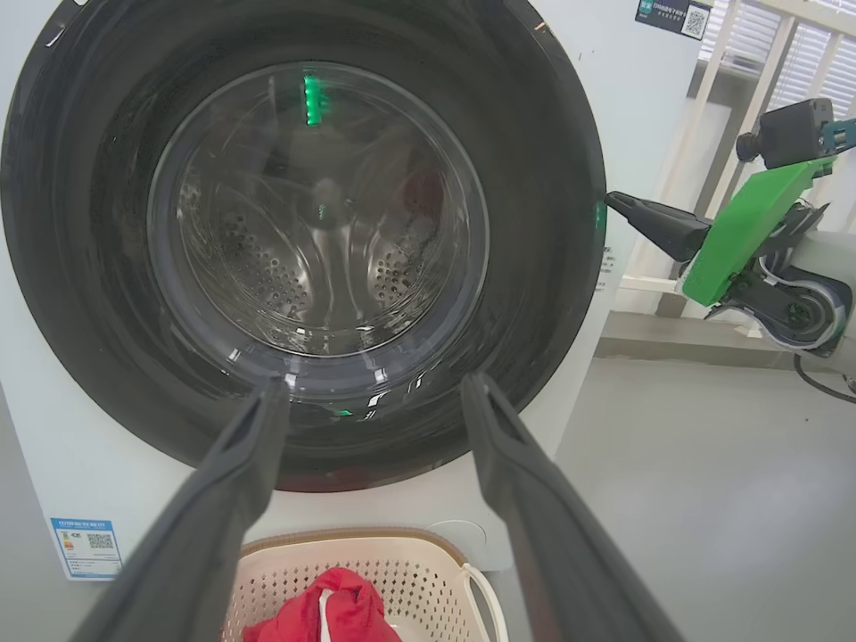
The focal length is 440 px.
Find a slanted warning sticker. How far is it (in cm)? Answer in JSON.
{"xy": [86, 536], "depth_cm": 50.4}
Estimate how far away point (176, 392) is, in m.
0.404
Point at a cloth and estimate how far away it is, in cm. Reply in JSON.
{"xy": [356, 609], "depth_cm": 37.9}
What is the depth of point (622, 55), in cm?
35.0
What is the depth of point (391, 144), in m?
0.375
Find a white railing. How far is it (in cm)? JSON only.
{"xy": [843, 23], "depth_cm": 120.2}
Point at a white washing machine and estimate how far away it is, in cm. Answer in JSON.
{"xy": [280, 184], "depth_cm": 39.4}
